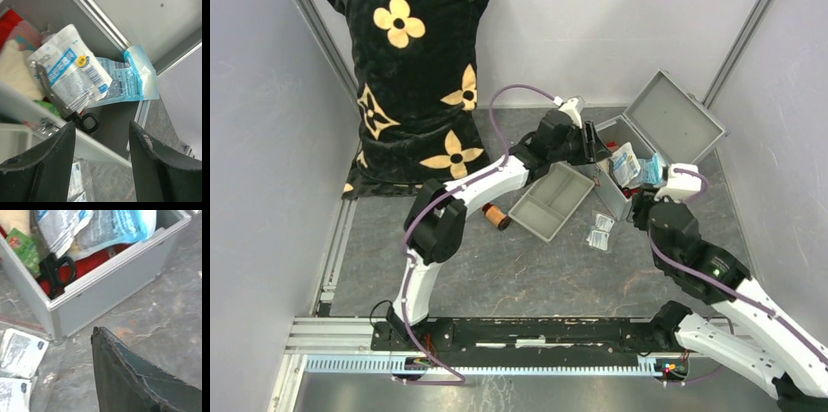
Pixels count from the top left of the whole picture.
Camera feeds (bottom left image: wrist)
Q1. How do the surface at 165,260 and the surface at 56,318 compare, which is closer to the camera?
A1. the surface at 56,318

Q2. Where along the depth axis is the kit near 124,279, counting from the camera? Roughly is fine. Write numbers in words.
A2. thirty-seven centimetres

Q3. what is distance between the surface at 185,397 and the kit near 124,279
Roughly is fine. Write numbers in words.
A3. twenty-nine centimetres

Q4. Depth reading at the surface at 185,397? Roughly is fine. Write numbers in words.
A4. eight centimetres

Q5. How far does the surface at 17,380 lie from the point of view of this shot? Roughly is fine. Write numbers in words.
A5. thirty-eight centimetres

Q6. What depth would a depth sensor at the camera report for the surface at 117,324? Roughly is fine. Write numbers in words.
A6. forty-two centimetres

